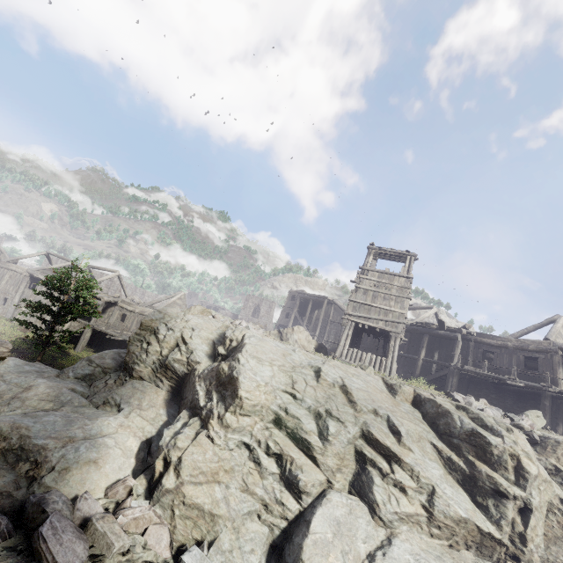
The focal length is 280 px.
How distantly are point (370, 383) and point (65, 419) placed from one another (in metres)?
11.3

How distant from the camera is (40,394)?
11.9 meters

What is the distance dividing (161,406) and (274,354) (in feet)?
18.4

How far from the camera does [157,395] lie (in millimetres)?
12859

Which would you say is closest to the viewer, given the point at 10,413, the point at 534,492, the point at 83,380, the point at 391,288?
the point at 534,492

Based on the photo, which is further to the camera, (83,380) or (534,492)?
(83,380)

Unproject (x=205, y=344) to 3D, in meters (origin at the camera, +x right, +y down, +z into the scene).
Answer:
(-3.66, 3.03, 13.55)

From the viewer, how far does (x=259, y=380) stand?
9789mm

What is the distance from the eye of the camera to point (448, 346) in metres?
22.6

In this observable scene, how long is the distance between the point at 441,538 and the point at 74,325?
34381 mm

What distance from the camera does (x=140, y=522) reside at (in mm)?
7047

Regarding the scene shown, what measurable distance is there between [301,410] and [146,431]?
6.22m

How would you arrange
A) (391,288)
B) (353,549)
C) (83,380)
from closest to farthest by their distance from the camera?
1. (353,549)
2. (83,380)
3. (391,288)

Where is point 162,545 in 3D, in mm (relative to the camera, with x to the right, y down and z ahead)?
(-2852, 6324, 6734)

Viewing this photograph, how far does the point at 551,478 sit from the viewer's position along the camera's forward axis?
995 centimetres

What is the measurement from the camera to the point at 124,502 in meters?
7.54

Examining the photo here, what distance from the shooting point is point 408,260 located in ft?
62.3

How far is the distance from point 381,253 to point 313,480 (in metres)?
16.1

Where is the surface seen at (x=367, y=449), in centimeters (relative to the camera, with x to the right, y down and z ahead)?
(277, 543, 908)

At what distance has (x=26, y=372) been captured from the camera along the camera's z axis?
13477 millimetres

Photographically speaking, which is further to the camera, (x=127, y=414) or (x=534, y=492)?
(x=127, y=414)

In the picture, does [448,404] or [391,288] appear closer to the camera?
[448,404]

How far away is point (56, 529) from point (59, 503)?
90 centimetres
